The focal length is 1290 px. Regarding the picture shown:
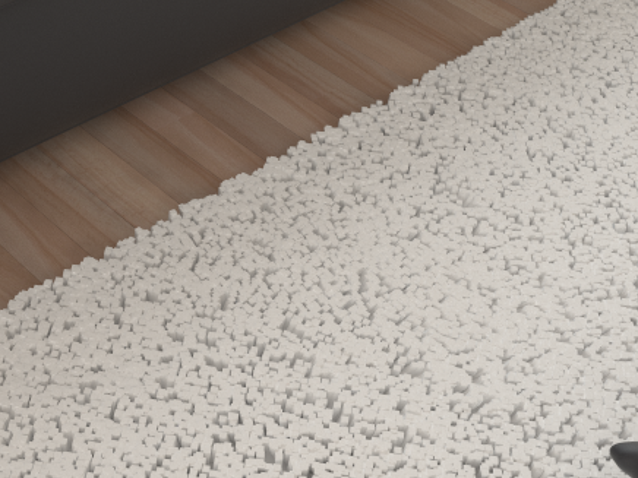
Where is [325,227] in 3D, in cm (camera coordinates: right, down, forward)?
(1, -2, 185)

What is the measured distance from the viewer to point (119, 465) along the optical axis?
150 cm

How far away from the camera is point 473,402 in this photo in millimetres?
1634

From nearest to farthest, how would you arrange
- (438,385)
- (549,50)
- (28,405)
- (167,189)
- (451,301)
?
(28,405) < (438,385) < (451,301) < (167,189) < (549,50)

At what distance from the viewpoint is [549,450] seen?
63.2 inches

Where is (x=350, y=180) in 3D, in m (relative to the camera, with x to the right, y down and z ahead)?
(0.05, -0.09, 1.92)

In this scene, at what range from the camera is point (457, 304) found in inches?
69.7

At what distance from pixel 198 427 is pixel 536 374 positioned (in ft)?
1.47

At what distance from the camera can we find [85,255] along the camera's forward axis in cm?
180

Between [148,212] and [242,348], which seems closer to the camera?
[242,348]

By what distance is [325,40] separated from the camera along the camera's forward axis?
2.27m

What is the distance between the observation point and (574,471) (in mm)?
1570

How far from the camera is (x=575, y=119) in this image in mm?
2100

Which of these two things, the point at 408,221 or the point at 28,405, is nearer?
the point at 28,405

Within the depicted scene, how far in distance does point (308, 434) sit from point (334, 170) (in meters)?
0.50

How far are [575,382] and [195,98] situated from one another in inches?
30.8

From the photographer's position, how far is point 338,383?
64.2 inches

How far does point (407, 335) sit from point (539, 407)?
0.61ft

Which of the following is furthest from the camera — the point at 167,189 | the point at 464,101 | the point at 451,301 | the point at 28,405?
the point at 464,101

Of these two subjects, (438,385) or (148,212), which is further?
(148,212)

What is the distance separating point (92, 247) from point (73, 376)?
0.27 m

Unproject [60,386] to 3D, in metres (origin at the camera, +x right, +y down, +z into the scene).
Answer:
(-0.32, 0.18, 1.57)

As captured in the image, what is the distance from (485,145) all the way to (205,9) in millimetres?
484
